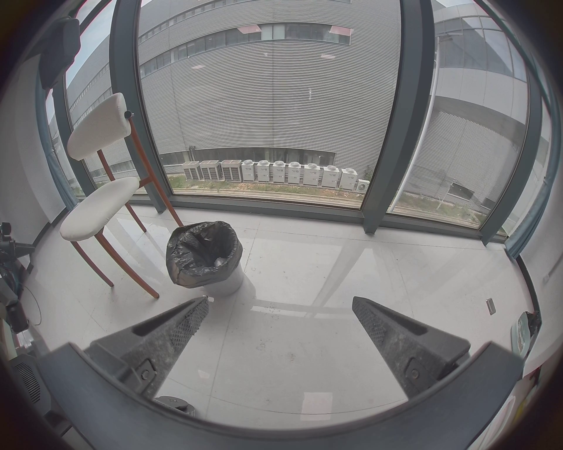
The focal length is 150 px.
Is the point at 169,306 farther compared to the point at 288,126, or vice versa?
the point at 288,126

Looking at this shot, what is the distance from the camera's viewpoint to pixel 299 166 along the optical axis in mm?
810

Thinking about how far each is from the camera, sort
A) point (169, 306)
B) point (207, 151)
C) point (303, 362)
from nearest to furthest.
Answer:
point (303, 362), point (169, 306), point (207, 151)

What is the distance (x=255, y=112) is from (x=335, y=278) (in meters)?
0.886

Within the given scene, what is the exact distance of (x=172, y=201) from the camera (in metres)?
1.002

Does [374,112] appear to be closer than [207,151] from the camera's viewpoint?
Yes

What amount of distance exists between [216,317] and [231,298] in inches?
3.97

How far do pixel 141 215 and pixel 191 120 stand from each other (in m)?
0.848

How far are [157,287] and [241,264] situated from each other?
44.1 cm

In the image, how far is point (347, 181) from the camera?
83.0cm

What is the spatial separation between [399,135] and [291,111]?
0.512m

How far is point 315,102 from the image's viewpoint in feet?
1.912

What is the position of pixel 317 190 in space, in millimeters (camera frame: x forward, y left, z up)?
(901, -224, 215)

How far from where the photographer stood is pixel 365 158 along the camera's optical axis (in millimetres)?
720

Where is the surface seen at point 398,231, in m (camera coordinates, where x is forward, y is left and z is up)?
(0.875, -0.802, -0.039)

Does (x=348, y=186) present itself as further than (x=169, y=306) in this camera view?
Yes

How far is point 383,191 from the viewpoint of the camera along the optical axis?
680mm

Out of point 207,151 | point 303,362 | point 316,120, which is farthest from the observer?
point 207,151

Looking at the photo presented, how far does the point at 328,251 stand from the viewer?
768 mm

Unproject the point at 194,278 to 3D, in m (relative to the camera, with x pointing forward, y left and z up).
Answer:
(0.403, 0.257, -0.156)

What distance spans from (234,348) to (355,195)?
39.13 inches

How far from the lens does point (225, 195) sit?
1012 millimetres

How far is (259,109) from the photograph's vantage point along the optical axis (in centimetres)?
63.5
